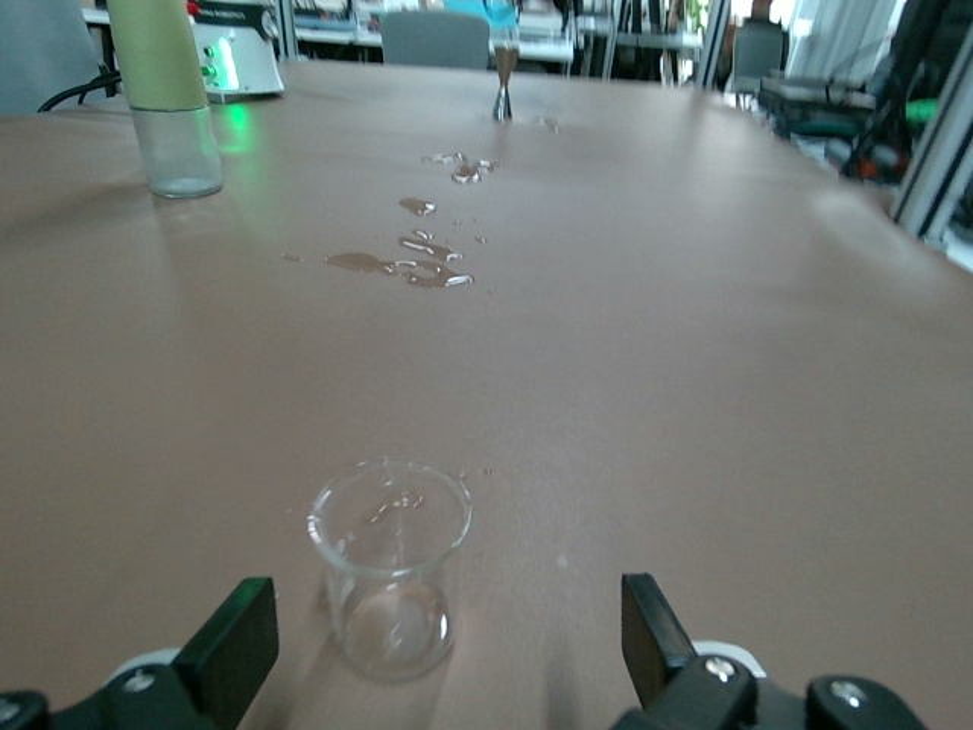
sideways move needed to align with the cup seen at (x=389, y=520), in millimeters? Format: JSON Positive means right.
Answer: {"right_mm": -32}
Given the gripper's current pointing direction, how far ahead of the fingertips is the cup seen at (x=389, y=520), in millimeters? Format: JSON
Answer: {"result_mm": 94}
